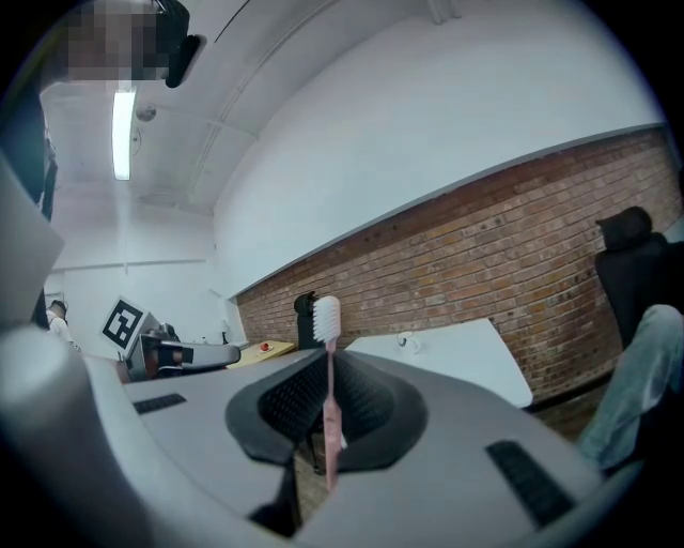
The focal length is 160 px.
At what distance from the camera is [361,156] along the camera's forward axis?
83.0cm

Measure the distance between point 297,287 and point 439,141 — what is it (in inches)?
55.77

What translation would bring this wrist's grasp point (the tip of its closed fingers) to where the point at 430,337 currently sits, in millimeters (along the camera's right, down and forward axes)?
(470, 278, 623)

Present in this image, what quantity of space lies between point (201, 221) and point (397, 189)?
3056mm

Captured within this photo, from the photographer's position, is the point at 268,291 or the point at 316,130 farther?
the point at 268,291

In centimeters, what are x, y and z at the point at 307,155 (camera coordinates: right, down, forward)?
(-24.4, -88.9, 106.0)

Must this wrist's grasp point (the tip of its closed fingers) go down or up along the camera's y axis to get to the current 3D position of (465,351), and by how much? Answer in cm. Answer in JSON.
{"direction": "down", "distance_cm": 24.9}

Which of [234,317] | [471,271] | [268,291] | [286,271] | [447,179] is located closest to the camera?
[447,179]

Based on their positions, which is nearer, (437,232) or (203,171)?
(437,232)

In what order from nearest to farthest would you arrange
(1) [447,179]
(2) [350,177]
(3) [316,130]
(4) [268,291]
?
(1) [447,179], (2) [350,177], (3) [316,130], (4) [268,291]

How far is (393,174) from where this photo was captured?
0.744m

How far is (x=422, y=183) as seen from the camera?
0.672 metres

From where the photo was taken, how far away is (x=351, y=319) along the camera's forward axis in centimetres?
111.0

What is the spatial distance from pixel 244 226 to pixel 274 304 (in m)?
0.939

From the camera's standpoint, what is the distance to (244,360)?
113.4 cm

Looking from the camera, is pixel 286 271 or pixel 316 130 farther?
pixel 286 271

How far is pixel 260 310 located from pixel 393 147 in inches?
79.33

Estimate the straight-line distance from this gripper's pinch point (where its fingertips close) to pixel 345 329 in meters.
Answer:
1.094

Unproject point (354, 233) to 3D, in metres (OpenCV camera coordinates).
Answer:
(0.099, -0.260, 1.058)

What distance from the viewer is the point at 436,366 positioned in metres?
0.486

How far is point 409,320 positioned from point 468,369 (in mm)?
493

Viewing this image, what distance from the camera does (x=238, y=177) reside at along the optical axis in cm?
173.0

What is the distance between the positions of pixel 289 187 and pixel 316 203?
36.4 centimetres

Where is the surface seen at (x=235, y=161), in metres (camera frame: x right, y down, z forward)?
(-1.367, -1.472, 1.664)

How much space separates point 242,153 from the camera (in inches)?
62.72

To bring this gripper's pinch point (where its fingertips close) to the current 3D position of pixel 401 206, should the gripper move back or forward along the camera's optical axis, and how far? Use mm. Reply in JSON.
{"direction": "forward", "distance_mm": 637}

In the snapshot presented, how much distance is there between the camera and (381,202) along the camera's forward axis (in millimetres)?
797
